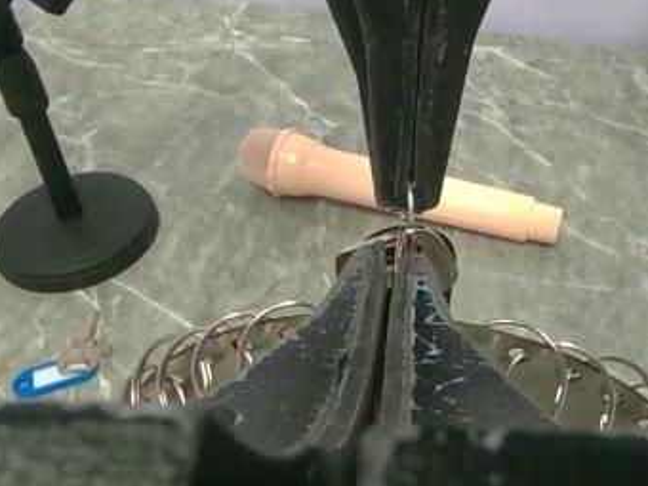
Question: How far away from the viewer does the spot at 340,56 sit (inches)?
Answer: 29.9in

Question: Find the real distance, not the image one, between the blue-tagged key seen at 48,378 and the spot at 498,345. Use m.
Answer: 0.266m

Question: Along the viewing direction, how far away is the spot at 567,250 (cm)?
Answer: 54.9cm

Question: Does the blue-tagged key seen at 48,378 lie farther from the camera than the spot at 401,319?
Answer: yes

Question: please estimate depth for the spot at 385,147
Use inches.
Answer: 6.0in

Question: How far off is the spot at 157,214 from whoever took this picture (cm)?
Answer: 61.2cm

